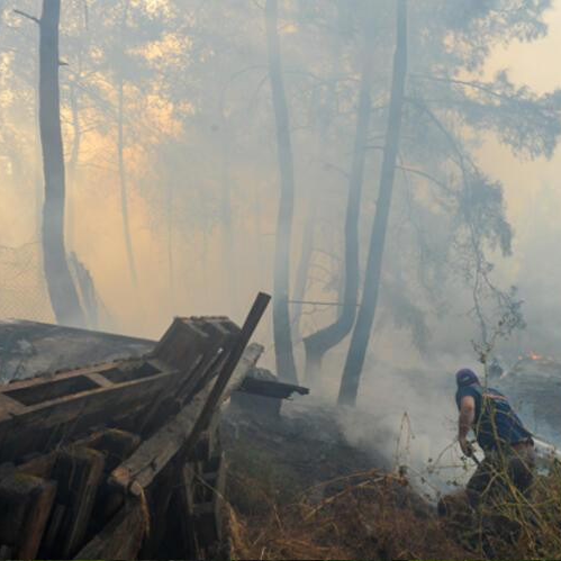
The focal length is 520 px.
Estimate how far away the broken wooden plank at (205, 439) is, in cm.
371.7
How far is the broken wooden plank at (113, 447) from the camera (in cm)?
279.3
